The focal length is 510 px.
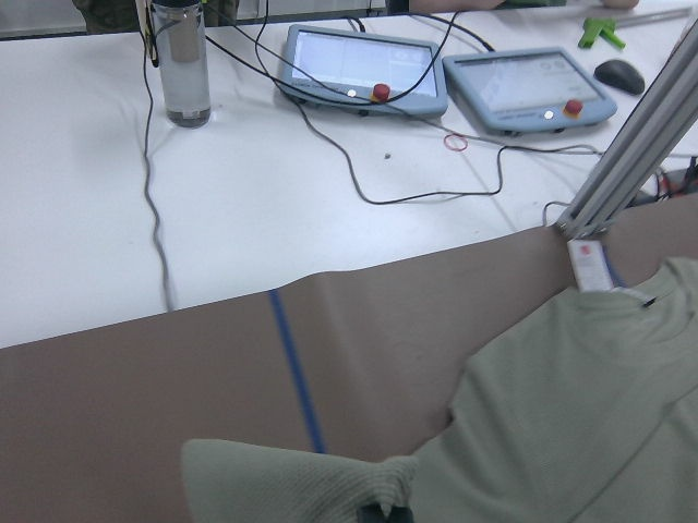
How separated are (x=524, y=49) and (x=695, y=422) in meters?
0.83

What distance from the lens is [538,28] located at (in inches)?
47.09

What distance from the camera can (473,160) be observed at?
2.844 feet

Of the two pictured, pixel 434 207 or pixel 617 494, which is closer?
pixel 617 494

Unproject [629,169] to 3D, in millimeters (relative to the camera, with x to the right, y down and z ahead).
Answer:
(301, -102, 544)

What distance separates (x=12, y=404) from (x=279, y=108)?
0.62 metres

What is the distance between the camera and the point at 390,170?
82.3 centimetres

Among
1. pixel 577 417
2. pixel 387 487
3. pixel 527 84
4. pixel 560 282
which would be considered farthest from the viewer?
pixel 527 84

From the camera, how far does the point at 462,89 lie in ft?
3.10

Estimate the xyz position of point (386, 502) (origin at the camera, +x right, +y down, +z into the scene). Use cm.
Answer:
(1.2, 8.0, 16.9)

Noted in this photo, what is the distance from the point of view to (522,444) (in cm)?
45.9

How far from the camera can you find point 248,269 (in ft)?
2.16

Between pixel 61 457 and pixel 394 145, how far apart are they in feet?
2.16

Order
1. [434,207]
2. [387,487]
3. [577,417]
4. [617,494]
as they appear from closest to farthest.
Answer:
[387,487] < [617,494] < [577,417] < [434,207]

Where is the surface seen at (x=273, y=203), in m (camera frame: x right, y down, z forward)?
(-0.111, -0.089, 0.739)

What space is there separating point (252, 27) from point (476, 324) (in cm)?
78.6

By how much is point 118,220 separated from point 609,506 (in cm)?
64.3

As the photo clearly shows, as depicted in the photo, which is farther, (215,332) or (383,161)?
(383,161)

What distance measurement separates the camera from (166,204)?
2.320 ft

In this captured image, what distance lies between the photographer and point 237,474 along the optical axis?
0.659 ft

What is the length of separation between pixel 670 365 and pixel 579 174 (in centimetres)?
44.1

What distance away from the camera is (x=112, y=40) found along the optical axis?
91.8cm

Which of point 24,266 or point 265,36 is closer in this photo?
point 24,266
